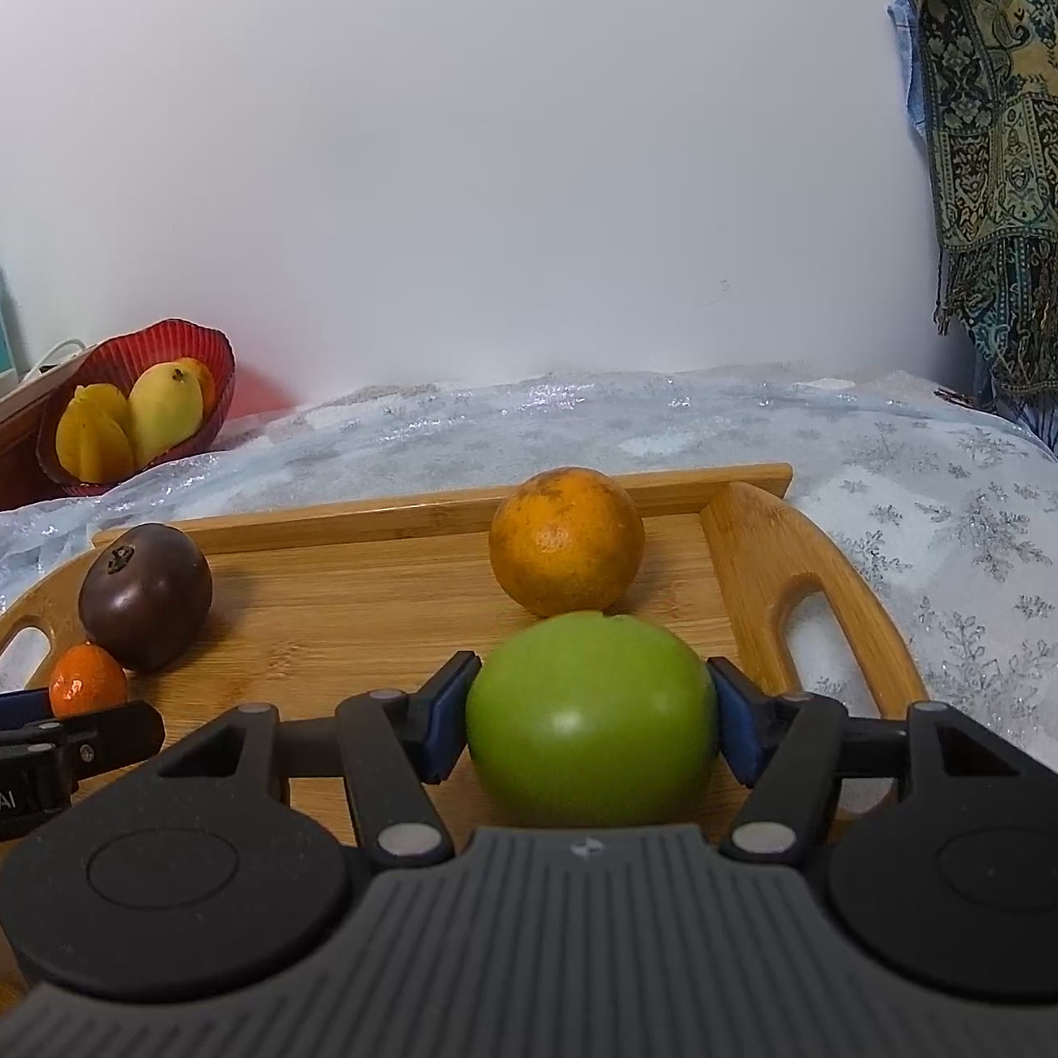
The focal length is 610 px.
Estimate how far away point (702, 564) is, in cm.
23.2
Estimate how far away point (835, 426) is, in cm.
37.1
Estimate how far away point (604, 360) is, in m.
0.585
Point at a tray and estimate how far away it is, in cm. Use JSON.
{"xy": [336, 601], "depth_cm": 23.2}
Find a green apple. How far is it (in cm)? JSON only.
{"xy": [589, 714], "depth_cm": 10.2}
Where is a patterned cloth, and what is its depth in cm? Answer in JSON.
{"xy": [1055, 167], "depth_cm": 33.2}
